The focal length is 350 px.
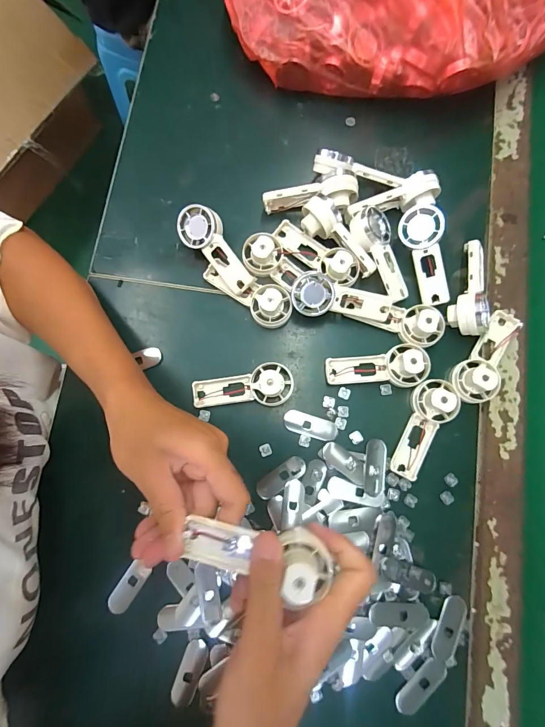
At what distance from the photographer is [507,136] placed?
0.384 m

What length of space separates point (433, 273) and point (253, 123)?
0.254m

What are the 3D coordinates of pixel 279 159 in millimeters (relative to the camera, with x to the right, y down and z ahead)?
(7, -222, 386)

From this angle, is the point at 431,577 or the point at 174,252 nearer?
the point at 431,577

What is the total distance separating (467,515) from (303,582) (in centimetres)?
19.9

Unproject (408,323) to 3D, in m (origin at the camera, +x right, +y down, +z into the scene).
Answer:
(0.128, -0.038, 0.335)

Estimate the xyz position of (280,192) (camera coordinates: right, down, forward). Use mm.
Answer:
(7, -167, 346)

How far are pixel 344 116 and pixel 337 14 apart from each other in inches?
3.30

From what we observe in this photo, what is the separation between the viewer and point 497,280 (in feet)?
1.164

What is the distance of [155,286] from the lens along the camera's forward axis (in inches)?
14.25

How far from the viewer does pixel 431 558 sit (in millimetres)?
310

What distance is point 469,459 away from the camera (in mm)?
327

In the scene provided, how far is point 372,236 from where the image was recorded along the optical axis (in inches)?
13.17

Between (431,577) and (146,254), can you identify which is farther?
(146,254)

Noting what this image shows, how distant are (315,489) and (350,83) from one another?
0.417 meters

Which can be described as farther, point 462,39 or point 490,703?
point 462,39

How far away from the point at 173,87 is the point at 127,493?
1.507ft

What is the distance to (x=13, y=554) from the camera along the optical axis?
0.254 metres

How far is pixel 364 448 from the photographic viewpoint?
0.327 m

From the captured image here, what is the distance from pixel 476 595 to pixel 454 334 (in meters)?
0.231

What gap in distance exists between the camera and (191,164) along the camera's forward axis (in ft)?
1.265
